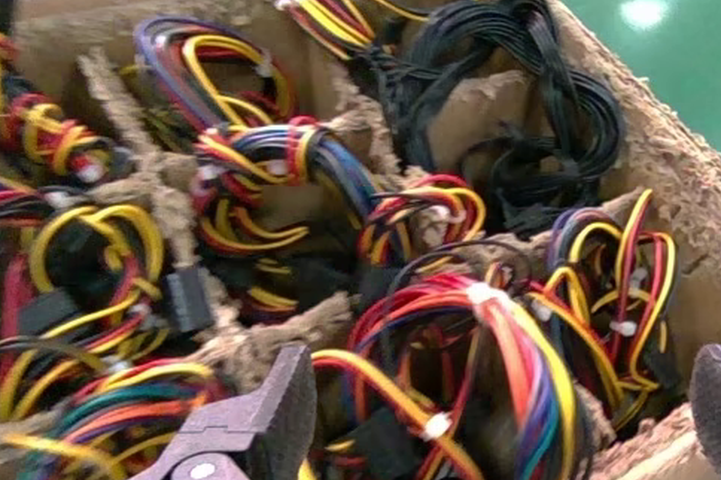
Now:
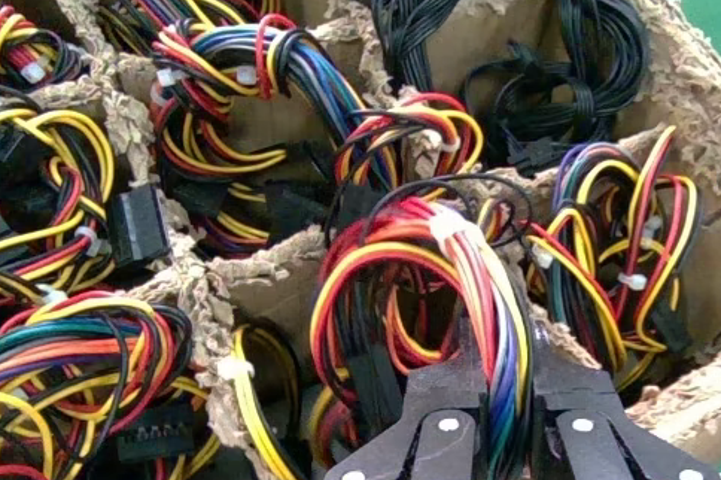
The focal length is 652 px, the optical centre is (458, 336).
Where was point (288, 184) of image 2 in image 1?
[310, 256]
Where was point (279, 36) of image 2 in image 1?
[307, 134]
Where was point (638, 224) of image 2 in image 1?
[625, 277]
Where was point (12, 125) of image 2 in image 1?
[80, 222]
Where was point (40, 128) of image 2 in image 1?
[101, 222]
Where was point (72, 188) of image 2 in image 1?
[127, 271]
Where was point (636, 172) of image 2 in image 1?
[620, 231]
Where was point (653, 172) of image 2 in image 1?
[634, 230]
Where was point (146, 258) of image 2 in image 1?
[194, 330]
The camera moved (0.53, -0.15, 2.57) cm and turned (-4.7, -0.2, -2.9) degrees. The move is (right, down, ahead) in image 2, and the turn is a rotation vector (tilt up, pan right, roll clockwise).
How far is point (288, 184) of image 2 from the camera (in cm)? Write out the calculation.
In image 1: (310, 256)
Lens distortion: small
With the camera's turn undone = (310, 256) rotated by (4.7, 0.2, 2.9) degrees = (316, 194)
Disparity in x = 316 - 288 = 28 px
Pixels from centre = 316 - 458 = -142 px
Depth = (focal length * move right - pixels from centre * move ahead) / disparity = (652 * 0.53 - (-142) * 2.57) / 28 = (345.56 - (-364.94)) / 28 = 710.5 / 28 = 25.4 cm
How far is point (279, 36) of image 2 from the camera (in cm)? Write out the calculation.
In image 1: (307, 134)
Lens distortion: small
With the camera's turn undone = (307, 134) rotated by (4.7, 0.2, 2.9) degrees = (317, 66)
Disparity in x = 317 - 279 = 38 px
Pixels from centre = 317 - 458 = -141 px
Depth = (focal length * move right - pixels from centre * move ahead) / disparity = (652 * 0.53 - (-141) * 2.57) / 38 = (345.56 - (-362.37)) / 38 = 707.93 / 38 = 18.6 cm
